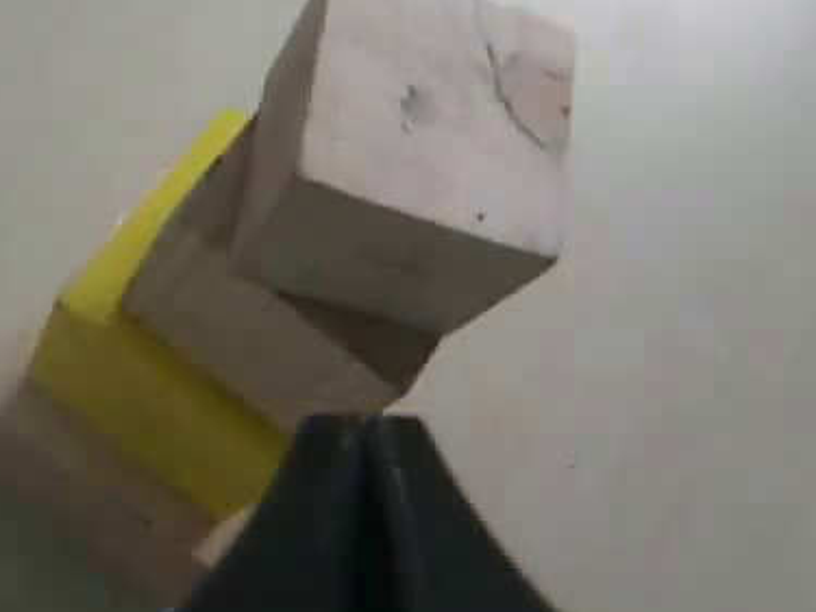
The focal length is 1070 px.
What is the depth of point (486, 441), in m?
0.39
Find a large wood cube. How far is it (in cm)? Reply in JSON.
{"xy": [412, 138], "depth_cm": 14.5}
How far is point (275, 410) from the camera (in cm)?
20.7
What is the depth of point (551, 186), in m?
0.15
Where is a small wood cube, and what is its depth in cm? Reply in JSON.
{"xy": [294, 358], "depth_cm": 18.4}
